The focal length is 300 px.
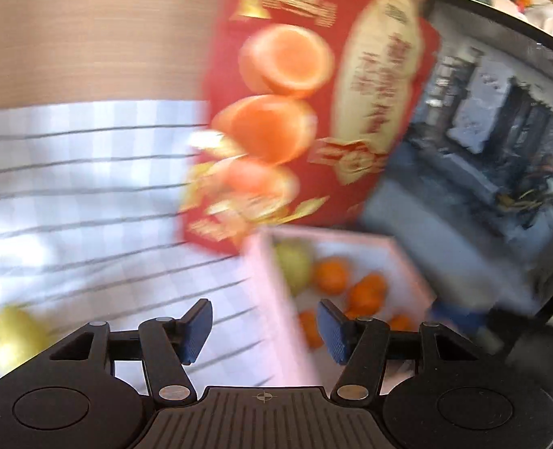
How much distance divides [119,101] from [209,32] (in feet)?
0.389

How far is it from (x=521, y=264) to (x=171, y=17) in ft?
1.824

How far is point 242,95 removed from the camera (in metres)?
0.254

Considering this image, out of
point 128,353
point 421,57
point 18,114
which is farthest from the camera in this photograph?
point 421,57

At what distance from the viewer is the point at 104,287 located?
0.878 feet

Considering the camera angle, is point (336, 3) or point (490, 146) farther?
point (490, 146)

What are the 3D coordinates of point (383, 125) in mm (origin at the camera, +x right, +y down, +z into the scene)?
(125, -114, 321)

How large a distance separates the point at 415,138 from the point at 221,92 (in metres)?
0.321

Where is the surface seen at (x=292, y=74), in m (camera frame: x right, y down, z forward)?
(0.015, -0.136, 0.250)

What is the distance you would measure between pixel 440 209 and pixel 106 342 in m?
0.428

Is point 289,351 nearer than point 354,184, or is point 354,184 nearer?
point 289,351

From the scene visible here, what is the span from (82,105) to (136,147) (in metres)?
0.080

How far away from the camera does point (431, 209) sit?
1.243 ft

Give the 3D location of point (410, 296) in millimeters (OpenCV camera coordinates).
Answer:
(171, 89, 350)

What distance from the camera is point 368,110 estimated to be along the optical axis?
298mm

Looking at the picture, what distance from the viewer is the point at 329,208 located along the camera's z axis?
358 millimetres

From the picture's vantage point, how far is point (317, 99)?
0.886ft

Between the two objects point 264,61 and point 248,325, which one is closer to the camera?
point 264,61

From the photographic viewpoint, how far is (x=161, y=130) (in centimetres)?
30.3

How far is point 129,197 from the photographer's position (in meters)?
0.306

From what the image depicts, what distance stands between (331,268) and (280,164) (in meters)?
0.136

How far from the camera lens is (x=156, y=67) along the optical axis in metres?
0.260

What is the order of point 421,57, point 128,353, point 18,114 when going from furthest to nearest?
point 421,57 → point 18,114 → point 128,353
